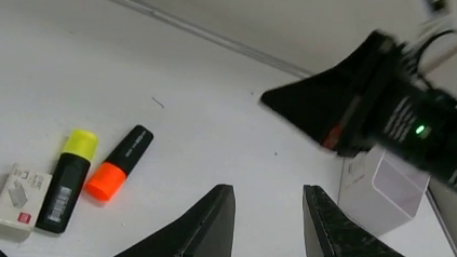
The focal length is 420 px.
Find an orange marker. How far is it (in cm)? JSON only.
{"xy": [113, 172], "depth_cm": 40.0}
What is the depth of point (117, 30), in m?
0.543
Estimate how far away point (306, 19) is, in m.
0.743
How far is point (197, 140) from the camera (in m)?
0.524
